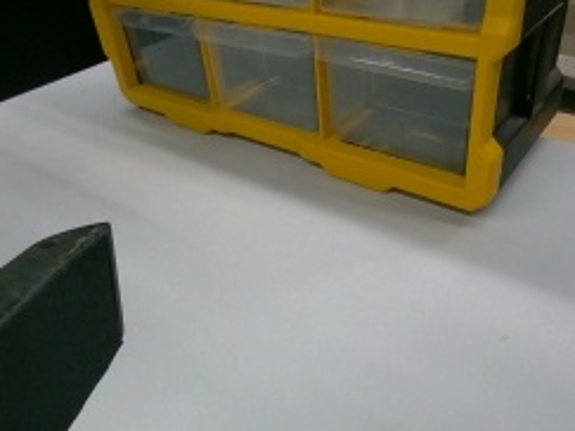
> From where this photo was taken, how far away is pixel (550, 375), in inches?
Approximately 9.3in
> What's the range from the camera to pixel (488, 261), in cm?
Approximately 30.2cm
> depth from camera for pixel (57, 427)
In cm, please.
Approximately 7.6cm
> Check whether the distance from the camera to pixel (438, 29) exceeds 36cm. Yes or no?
No
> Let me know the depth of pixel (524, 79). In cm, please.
Approximately 33.2cm
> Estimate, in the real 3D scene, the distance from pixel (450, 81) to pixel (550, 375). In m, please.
Approximately 0.167m
